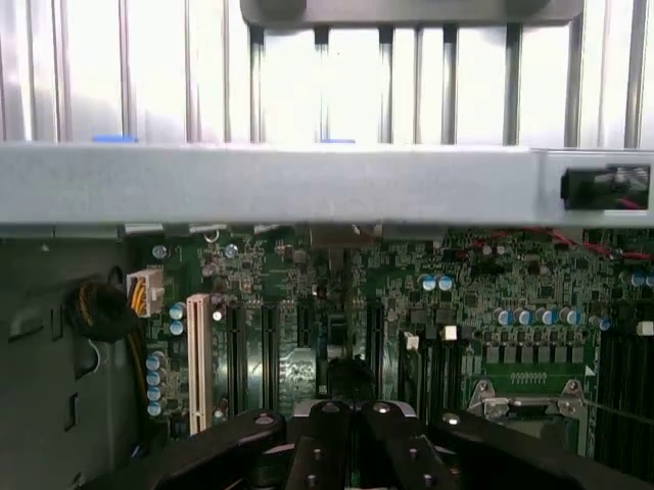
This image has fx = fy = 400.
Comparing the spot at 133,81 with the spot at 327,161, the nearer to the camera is the spot at 327,161.
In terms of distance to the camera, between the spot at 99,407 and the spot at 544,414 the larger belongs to the spot at 544,414.
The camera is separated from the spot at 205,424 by 0.23 metres.
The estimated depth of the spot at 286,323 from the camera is 0.24 metres.
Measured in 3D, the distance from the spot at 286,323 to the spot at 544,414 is 0.17 metres.
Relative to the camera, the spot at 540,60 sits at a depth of 0.25 metres.
